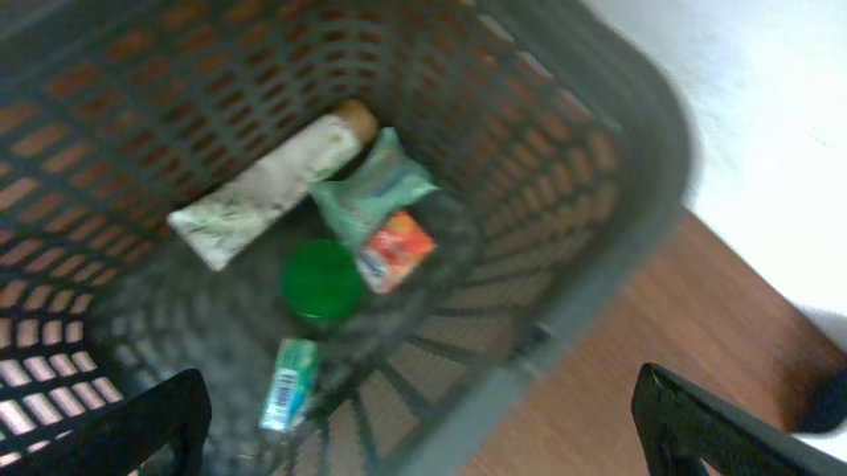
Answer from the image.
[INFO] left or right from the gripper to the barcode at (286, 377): left
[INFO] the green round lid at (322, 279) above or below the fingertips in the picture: above
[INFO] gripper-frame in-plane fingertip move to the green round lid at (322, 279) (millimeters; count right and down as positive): [-83, 113]
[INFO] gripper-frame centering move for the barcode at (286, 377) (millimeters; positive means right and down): [-115, 189]
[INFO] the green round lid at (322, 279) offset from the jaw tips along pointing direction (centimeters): 23.0
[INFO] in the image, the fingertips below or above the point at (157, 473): above
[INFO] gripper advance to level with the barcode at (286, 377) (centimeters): 19.8
